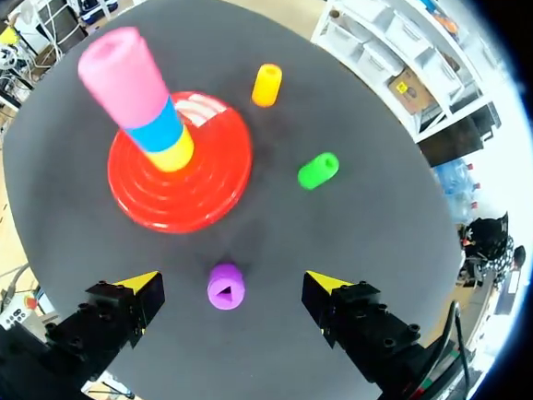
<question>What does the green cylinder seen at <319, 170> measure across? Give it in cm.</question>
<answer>The green cylinder seen at <319, 170>: about 2.5 centimeters.</answer>
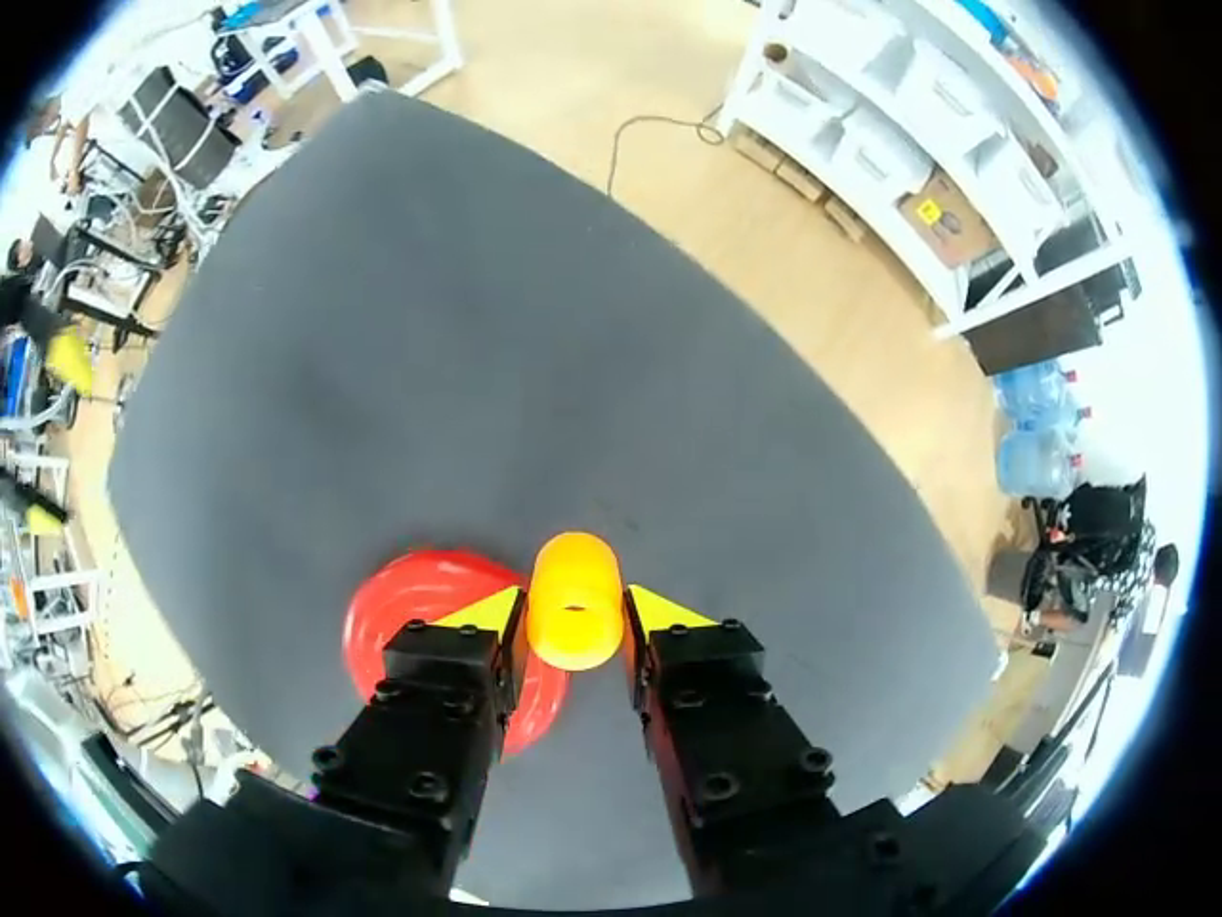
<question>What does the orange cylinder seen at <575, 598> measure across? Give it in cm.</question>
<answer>The orange cylinder seen at <575, 598>: about 2.6 centimeters.</answer>
